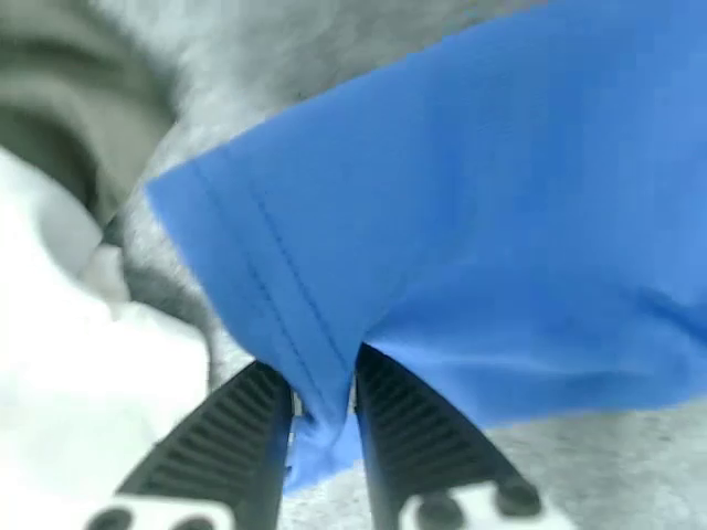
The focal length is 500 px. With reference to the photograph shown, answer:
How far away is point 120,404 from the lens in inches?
6.27

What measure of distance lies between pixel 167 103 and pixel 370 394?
0.341 feet

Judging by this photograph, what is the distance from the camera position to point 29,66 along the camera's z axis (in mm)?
129

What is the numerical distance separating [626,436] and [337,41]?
0.617ft

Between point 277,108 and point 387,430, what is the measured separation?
0.10 m

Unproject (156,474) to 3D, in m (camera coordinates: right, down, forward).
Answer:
(-0.032, 0.034, 0.082)

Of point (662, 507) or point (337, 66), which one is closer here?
point (337, 66)

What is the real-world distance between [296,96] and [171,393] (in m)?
0.11

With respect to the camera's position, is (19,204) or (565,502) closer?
(19,204)

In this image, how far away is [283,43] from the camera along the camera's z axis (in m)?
0.14

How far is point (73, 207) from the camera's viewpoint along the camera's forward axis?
141 millimetres

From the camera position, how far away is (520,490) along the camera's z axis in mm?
76

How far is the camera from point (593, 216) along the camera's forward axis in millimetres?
151

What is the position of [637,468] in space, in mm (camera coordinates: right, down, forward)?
(122, 86, 212)

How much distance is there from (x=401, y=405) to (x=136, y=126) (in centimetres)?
10.2

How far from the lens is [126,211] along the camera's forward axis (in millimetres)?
162

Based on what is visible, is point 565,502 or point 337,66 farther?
point 565,502

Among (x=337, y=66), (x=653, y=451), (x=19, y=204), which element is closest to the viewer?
(x=19, y=204)

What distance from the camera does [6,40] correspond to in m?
0.13

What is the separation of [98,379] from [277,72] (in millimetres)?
108

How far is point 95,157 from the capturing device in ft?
0.45

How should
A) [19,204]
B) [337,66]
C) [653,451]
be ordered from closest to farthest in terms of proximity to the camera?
1. [19,204]
2. [337,66]
3. [653,451]

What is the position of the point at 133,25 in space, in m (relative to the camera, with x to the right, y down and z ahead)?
(-0.060, -0.067, 0.139)
